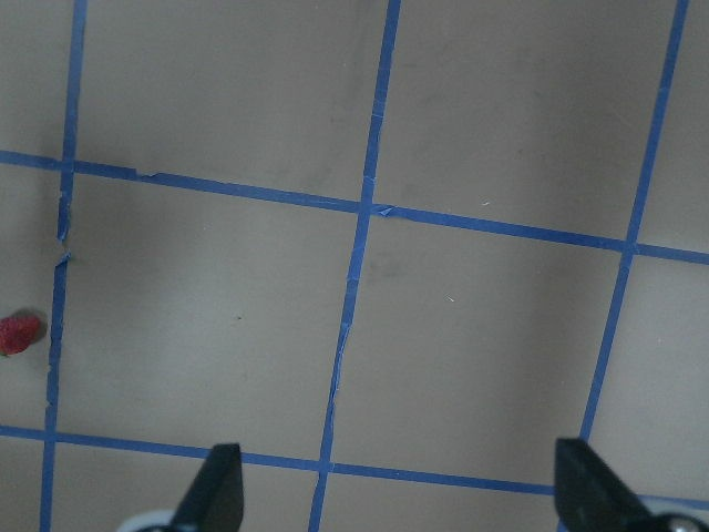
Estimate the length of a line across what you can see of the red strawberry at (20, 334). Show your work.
Physical size: about 2.9 cm
Edge pixels: (20, 316), (20, 351)
Size in the image = 351 - 316 = 35 px
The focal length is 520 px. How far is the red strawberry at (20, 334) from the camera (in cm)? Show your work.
Distance = focal length * physical size / size in the image = 520 * 2.9 / 35 = 43.1 cm
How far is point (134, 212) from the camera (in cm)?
42.4
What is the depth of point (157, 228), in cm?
42.7
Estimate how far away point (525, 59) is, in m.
0.421
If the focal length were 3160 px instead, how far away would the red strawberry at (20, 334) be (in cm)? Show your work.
Distance = focal length * physical size / size in the image = 3160 * 2.9 / 35 = 261.8 cm
